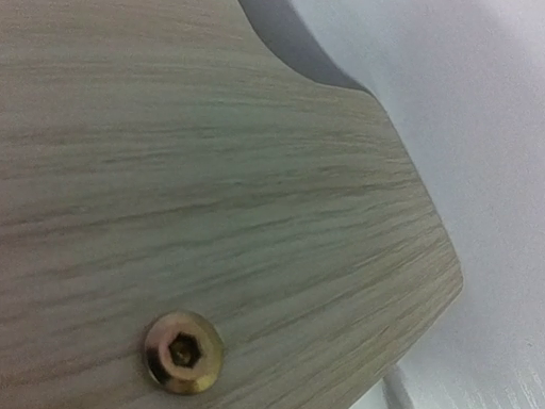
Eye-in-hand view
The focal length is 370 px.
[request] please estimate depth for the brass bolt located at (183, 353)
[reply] 2.1 inches.
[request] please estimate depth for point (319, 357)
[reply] 2.6 inches.
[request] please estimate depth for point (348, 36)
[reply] 5.2 inches.
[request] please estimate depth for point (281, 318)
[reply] 2.6 inches.
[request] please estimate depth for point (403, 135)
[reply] 4.8 inches.
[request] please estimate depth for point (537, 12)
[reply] 3.3 inches.
